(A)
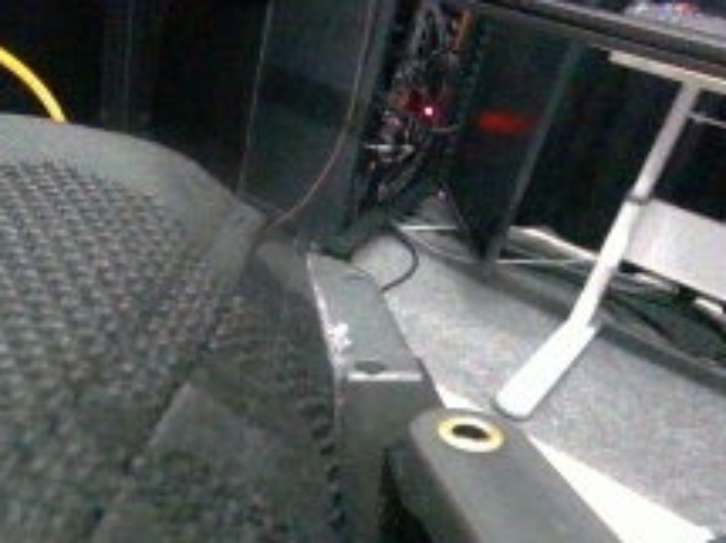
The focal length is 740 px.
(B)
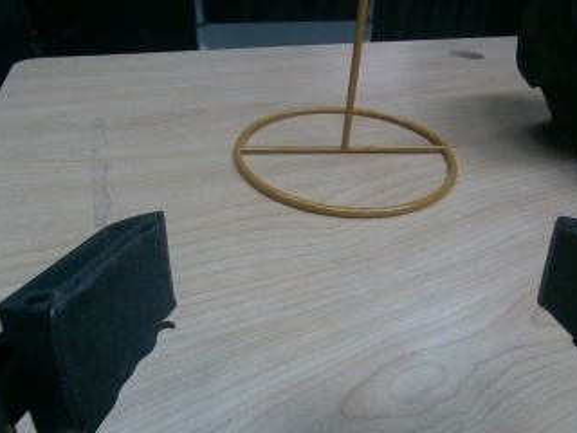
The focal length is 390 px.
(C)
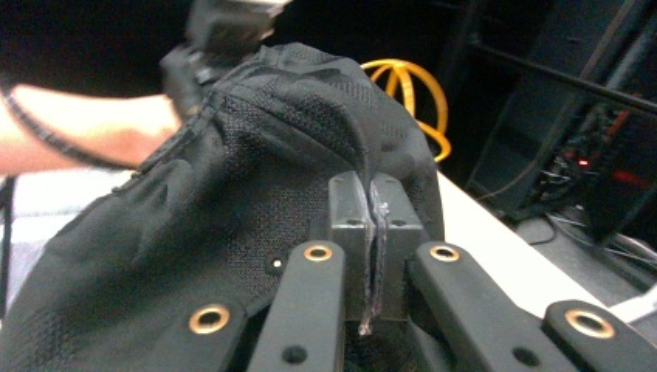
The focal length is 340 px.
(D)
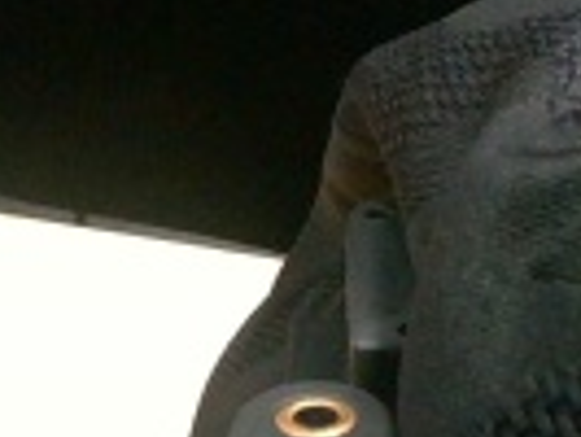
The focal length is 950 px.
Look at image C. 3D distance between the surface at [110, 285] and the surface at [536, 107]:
1.63 meters
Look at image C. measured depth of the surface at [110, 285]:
0.12 meters
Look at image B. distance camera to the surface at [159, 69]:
0.44 meters
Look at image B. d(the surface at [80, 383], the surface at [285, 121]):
0.29 meters
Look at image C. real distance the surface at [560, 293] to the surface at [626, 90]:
1.77 meters
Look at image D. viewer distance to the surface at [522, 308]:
0.07 meters
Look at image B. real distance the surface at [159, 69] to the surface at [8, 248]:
0.30 meters
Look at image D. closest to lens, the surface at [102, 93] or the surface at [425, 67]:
the surface at [425, 67]
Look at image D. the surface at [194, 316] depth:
0.52 meters
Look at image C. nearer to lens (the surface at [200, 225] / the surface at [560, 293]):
the surface at [200, 225]
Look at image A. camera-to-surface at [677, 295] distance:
2.15 meters
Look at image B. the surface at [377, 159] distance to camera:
0.28 meters
